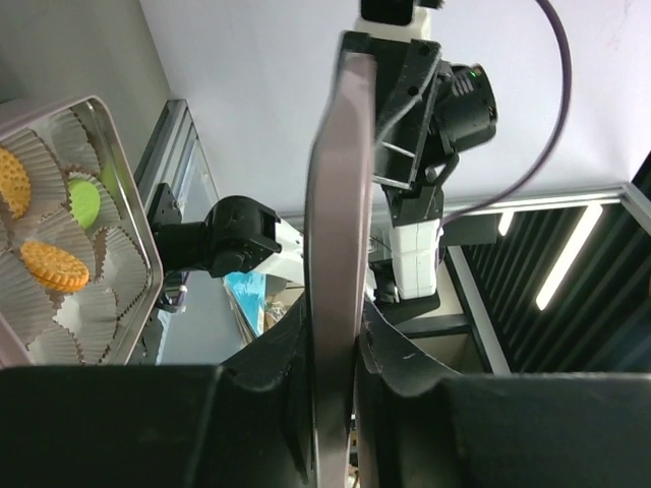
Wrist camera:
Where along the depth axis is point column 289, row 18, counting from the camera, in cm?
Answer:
58.4 cm
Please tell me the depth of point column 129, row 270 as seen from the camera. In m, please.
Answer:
0.382 m
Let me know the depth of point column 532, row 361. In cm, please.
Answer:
344.8 cm
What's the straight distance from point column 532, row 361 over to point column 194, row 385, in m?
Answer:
3.979 m
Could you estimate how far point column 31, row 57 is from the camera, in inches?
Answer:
12.3 in
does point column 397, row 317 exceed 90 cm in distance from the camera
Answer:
No
